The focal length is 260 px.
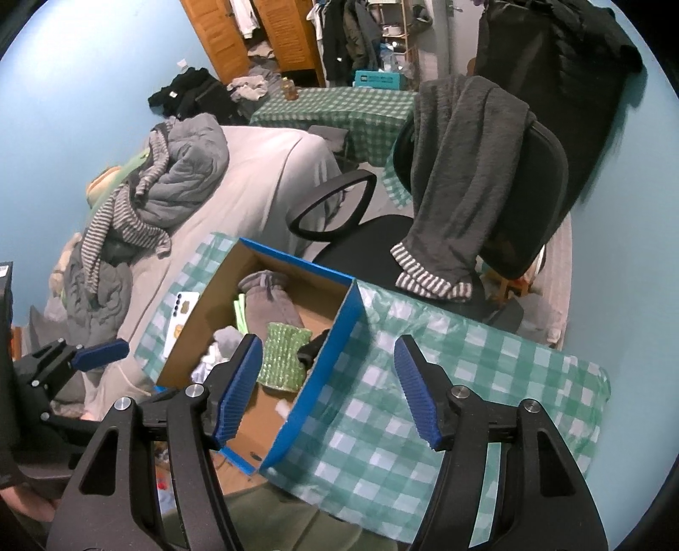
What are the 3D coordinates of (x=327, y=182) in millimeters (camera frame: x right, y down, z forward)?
(-5, -260, 708)

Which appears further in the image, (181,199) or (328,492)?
(181,199)

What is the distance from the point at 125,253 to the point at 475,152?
1.434m

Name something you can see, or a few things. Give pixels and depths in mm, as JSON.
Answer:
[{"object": "cloth", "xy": [282, 354], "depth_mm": 393}]

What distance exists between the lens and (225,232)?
0.968 m

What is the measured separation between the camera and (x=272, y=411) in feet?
1.281

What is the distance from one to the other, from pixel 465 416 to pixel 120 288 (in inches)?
51.93

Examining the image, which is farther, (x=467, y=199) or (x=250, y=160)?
(x=250, y=160)

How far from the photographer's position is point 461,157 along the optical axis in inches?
18.87

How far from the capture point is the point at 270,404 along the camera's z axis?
39.9cm

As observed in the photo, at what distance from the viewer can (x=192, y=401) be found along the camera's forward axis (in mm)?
77

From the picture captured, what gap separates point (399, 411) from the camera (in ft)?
1.157

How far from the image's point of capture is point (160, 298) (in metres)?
0.902

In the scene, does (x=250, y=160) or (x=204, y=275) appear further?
(x=250, y=160)

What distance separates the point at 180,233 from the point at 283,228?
0.483 m

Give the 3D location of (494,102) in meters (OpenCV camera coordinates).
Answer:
(0.326, -0.341, 0.355)

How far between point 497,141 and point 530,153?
7.3cm

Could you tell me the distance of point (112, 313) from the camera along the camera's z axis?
0.873m
